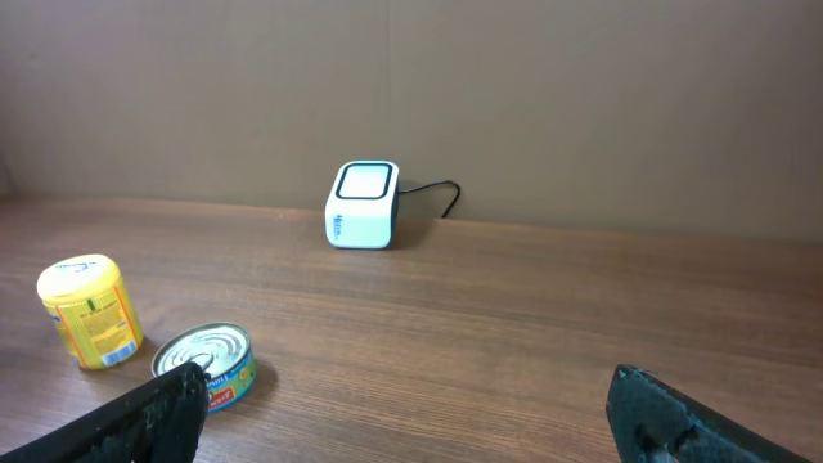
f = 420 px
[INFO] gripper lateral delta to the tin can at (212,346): Left 16.1 cm
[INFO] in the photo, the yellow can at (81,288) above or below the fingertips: Above
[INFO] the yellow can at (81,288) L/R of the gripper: Left
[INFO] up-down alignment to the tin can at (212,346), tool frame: Down 15.7 cm
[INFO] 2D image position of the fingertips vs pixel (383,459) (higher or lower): Higher
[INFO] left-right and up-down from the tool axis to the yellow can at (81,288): Left 26.7 cm, down 11.2 cm
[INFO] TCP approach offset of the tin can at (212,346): 19.7 cm
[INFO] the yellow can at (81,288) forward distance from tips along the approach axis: 21.2 cm
